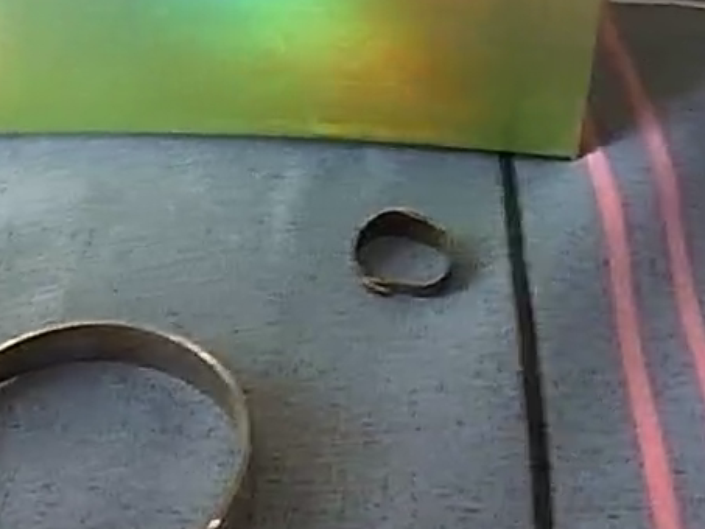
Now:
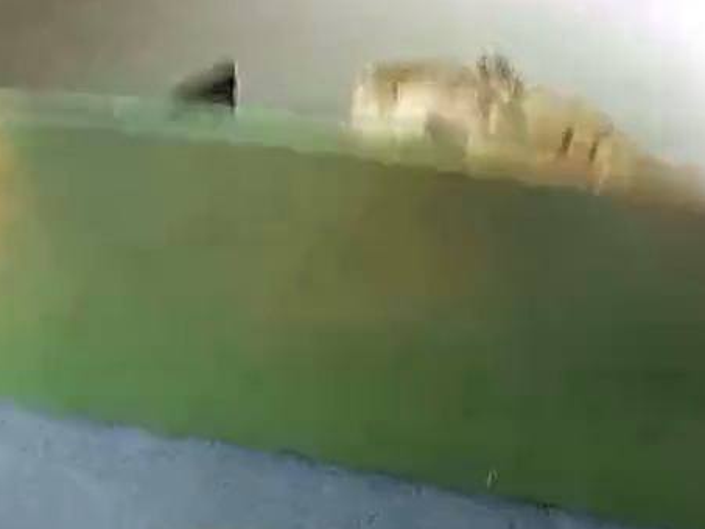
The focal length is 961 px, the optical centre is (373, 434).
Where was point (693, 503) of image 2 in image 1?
[475, 123]
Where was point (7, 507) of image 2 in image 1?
out of view
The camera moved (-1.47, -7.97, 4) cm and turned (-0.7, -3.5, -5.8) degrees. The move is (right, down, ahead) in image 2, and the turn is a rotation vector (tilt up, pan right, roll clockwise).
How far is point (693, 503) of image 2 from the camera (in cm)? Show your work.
Same point in image 1: (475, 123)
Lens distortion: too large to triangulate
Depth ≈ 15.6 cm
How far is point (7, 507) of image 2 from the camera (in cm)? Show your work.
Same point in image 1: out of view, so can't triangulate
Depth ≈ 16.5 cm
